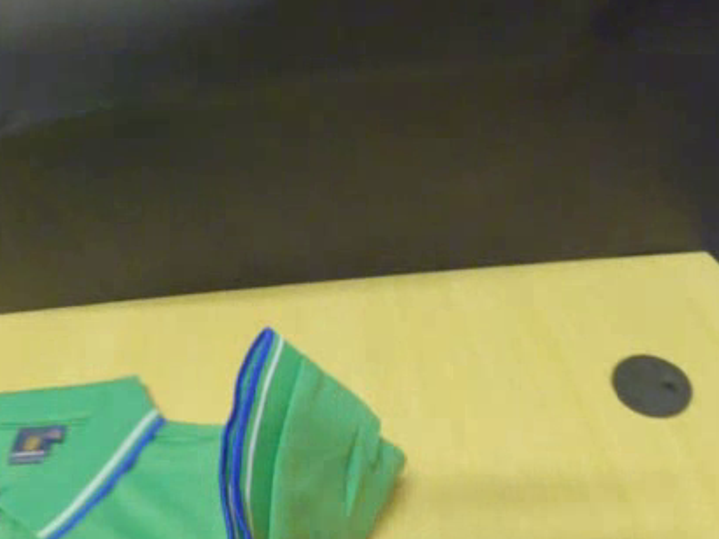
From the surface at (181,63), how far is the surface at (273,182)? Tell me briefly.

The distance is about 10.5 centimetres.

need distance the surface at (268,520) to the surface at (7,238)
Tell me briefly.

I'd say 32.7 centimetres.

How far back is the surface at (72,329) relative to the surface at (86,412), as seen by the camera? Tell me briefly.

8.5 centimetres more distance.

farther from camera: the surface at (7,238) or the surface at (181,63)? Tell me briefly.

My answer is the surface at (7,238).

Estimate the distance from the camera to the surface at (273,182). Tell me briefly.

Roughly 34.6 centimetres.

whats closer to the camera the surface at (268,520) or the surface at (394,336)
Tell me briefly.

The surface at (268,520) is closer to the camera.

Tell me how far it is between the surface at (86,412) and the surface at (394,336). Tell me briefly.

Best guess: 20.5 centimetres.

